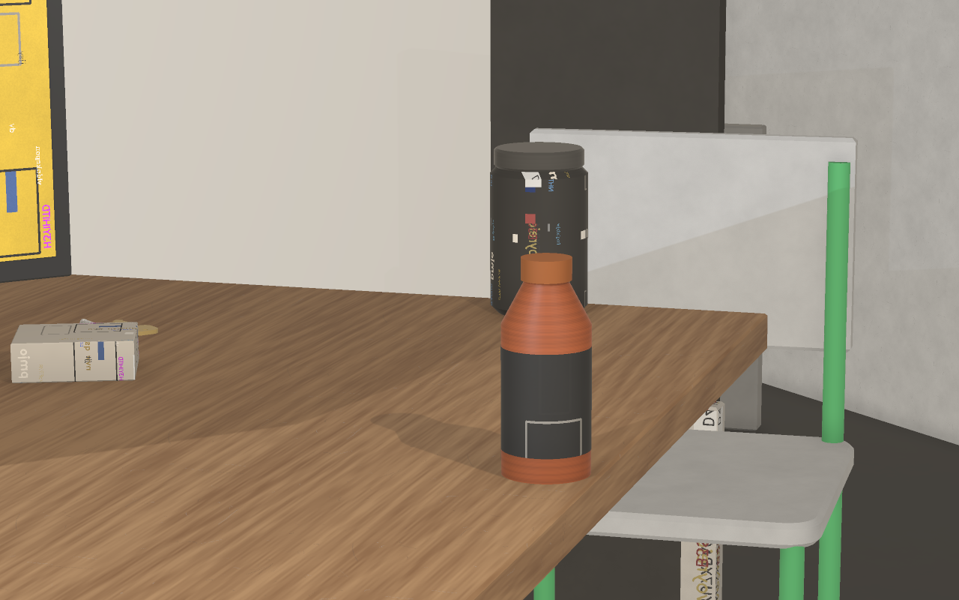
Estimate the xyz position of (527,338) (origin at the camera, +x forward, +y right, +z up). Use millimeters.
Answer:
(1397, 28, -22)

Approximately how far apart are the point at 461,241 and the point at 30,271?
155.24 inches

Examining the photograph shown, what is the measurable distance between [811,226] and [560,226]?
4.146 feet

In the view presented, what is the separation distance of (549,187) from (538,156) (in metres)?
0.03

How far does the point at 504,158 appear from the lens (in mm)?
1875

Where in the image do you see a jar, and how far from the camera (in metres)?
(536, 213), 1.867 metres

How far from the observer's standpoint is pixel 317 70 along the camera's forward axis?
5.03 metres

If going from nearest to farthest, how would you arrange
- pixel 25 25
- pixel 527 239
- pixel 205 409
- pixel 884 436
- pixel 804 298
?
pixel 25 25, pixel 205 409, pixel 527 239, pixel 804 298, pixel 884 436

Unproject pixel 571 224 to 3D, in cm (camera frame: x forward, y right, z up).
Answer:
(187.7, 7.1, 5.8)

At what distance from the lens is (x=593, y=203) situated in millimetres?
3151

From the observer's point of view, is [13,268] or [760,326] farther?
[760,326]

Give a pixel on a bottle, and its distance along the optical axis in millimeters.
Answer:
(546, 376), 1398 millimeters

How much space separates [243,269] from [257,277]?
0.04m

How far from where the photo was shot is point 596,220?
3.15 m

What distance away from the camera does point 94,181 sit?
481.9 centimetres

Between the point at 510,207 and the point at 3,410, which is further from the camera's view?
the point at 510,207

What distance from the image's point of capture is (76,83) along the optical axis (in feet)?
15.64

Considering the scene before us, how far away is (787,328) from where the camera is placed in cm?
311.5

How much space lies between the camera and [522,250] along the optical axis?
1.88 m
